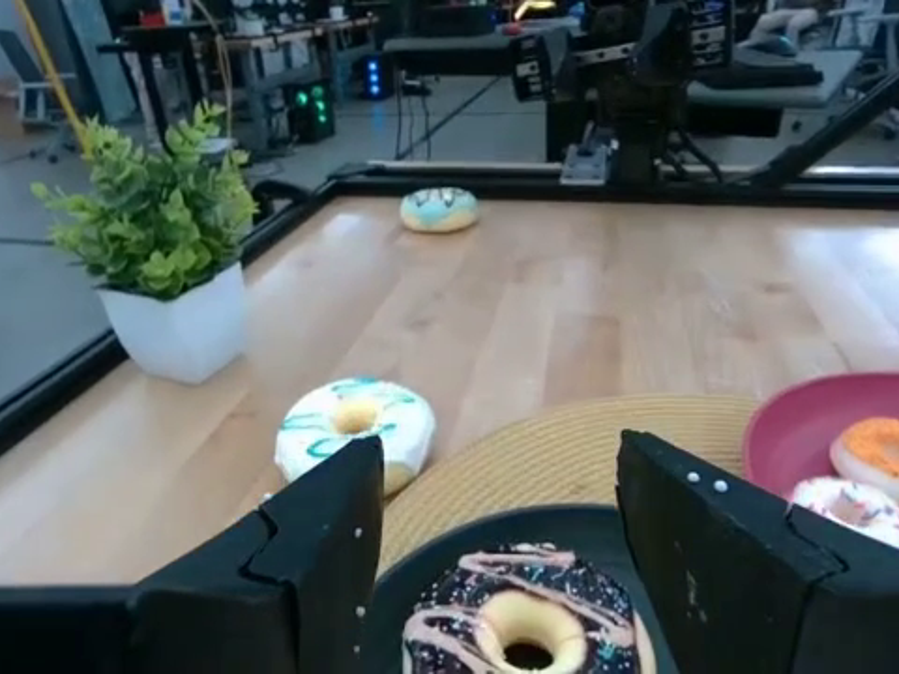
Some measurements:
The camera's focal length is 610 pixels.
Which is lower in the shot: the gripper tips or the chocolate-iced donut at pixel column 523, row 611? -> The chocolate-iced donut at pixel column 523, row 611 is lower in the shot.
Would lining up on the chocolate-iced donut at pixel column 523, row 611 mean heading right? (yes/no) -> yes
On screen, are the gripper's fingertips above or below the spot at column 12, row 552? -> In the shot, the gripper's fingertips are above the spot at column 12, row 552.
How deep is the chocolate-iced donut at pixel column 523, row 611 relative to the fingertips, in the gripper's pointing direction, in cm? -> Roughly 7.5 cm ahead of the tips.
